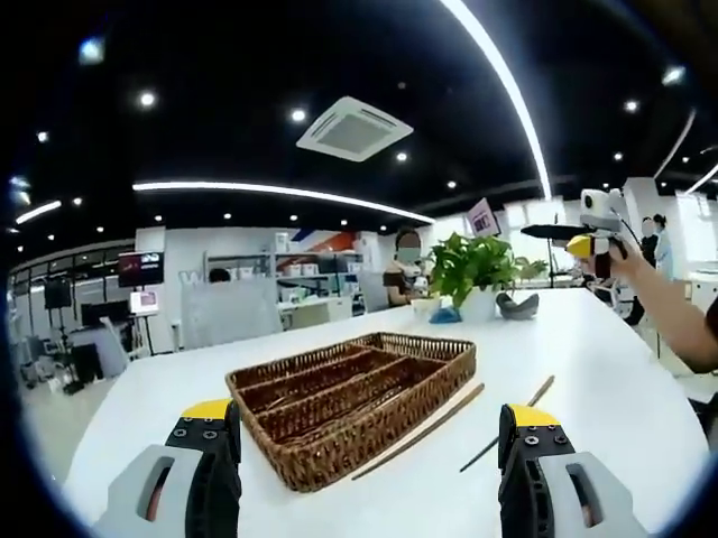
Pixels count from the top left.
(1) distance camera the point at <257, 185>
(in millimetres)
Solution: I'd say 3059 millimetres.
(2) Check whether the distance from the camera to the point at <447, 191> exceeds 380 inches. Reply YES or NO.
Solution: NO
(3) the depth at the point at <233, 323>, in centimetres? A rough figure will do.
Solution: About 88 centimetres from the camera.
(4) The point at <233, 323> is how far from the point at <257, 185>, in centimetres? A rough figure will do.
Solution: Just about 301 centimetres.
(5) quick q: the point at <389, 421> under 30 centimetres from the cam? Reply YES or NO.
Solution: YES
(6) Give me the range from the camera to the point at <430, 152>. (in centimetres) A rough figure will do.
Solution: The depth is 282 centimetres.
